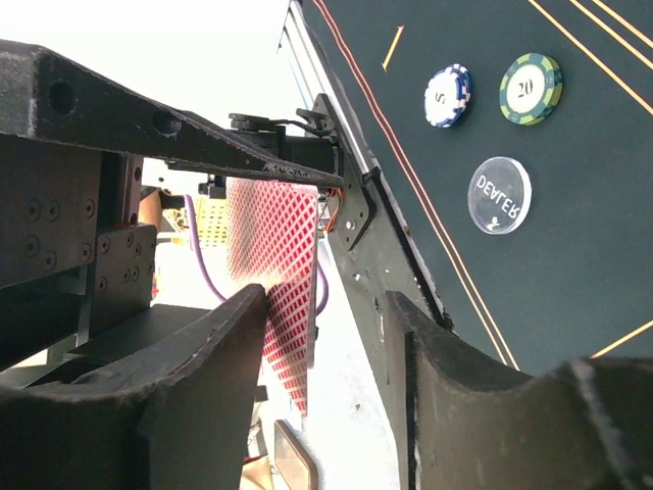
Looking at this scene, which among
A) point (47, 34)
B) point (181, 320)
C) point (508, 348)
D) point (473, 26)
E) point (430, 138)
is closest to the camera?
point (181, 320)

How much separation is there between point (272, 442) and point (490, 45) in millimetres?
711

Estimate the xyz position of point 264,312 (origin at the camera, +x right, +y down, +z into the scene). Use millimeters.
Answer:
(-21, 23, 149)

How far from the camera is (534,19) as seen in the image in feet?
0.837

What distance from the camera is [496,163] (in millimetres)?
282

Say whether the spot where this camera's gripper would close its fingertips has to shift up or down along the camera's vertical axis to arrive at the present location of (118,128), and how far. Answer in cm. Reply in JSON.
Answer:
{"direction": "up", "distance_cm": 5.0}

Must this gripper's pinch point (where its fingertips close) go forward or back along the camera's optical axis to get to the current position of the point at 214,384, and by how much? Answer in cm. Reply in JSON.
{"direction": "back", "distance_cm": 5.7}

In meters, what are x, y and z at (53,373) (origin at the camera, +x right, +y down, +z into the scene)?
(-0.083, 0.039, 0.136)

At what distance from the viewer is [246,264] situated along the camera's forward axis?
0.175 m

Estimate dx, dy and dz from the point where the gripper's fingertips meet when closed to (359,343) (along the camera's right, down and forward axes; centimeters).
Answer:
(3.7, 8.7, 31.5)

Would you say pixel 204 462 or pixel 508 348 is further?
pixel 508 348

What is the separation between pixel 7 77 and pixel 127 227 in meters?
0.083

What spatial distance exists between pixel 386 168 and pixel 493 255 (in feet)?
0.512

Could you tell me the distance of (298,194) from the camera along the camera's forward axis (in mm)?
135

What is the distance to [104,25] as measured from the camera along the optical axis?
1.998 ft

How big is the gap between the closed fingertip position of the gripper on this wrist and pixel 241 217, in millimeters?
53

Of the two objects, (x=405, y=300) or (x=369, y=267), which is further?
(x=369, y=267)

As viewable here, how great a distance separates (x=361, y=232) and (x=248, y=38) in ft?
1.361

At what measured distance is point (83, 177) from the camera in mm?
141

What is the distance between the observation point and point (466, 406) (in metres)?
0.050

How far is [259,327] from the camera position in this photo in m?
0.139

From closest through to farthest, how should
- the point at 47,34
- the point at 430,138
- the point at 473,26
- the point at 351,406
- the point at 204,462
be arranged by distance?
the point at 204,462 < the point at 473,26 < the point at 430,138 < the point at 351,406 < the point at 47,34

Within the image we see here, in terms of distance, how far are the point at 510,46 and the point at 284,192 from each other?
0.215m

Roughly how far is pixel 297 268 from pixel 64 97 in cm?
7.7

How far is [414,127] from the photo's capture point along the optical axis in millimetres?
369

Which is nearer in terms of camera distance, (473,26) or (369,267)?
(473,26)

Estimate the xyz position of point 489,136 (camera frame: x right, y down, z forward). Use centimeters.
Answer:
(11.0, -7.4, 29.2)
